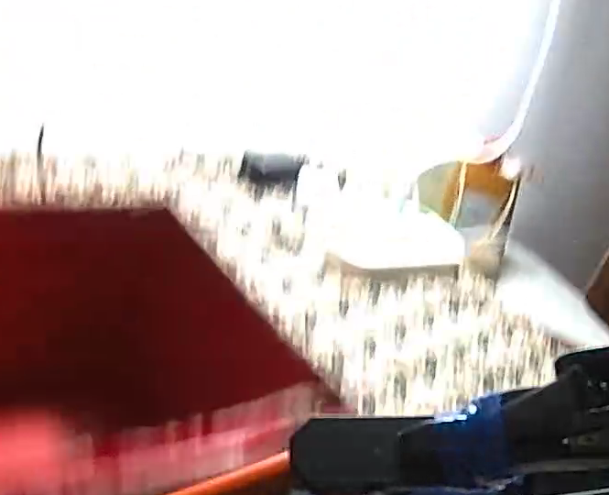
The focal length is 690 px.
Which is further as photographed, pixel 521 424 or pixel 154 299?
pixel 154 299

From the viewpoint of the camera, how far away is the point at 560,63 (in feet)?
3.49

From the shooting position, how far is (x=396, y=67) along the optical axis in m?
0.89

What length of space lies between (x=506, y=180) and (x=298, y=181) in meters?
0.31

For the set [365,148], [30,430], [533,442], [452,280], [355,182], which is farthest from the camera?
[365,148]

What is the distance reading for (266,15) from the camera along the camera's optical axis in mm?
750

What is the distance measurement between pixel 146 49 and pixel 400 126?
39.5 cm

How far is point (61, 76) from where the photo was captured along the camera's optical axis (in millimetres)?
654

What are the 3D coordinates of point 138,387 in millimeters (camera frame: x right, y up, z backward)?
(-98, -79, -384)

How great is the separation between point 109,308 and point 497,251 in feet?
2.39

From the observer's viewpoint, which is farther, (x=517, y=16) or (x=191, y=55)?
(x=517, y=16)

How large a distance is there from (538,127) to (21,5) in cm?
85.9

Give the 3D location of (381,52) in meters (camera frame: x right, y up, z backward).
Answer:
(0.096, 0.256, -0.865)

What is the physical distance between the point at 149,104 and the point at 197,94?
5.8cm

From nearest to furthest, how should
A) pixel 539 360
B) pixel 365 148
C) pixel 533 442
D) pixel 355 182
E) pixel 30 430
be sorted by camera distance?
pixel 533 442
pixel 30 430
pixel 539 360
pixel 355 182
pixel 365 148

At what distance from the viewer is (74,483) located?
0.18 m

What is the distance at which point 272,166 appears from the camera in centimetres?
73.7

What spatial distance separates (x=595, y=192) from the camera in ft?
4.42

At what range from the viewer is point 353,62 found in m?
0.85

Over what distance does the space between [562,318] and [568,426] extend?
1.00 meters

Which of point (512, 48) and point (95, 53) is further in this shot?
point (512, 48)

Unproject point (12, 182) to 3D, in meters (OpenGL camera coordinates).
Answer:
(-0.276, 0.067, -0.603)

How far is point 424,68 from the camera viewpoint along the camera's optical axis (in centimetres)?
91.4
